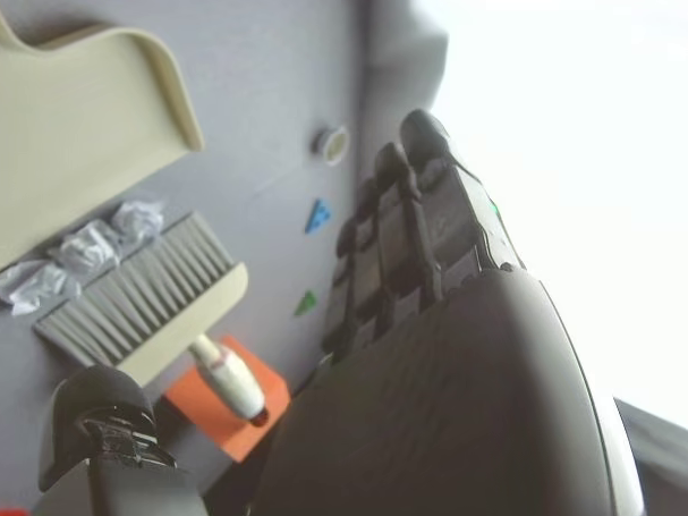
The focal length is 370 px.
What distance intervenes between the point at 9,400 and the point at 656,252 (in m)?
0.62

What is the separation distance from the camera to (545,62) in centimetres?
32.3

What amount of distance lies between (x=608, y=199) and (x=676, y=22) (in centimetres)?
17.5

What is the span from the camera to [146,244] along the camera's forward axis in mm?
310

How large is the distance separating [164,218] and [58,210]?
0.08 metres

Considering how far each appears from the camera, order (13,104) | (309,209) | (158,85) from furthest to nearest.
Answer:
(309,209) → (158,85) → (13,104)

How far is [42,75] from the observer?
206mm

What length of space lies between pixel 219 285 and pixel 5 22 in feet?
0.76

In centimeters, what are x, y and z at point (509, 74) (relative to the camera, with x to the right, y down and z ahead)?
(15.5, -17.2, 35.0)

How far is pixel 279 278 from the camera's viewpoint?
1.674 feet

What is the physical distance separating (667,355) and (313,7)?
24.74 inches

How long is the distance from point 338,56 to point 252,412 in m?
0.38

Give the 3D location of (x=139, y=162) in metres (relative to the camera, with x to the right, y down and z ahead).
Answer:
(-0.142, -0.066, 0.274)

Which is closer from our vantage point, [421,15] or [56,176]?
[56,176]

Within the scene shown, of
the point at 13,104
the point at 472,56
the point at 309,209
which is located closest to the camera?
the point at 13,104

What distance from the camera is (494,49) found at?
1.121 ft

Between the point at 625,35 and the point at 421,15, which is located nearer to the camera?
the point at 625,35

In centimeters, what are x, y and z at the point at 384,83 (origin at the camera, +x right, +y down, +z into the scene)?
(4.8, -20.4, 44.7)

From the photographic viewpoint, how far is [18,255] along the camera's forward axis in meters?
0.23

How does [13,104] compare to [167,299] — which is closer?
[13,104]

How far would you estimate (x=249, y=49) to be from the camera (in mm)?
304

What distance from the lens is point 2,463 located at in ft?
0.96

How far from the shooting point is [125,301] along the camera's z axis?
1.000 feet
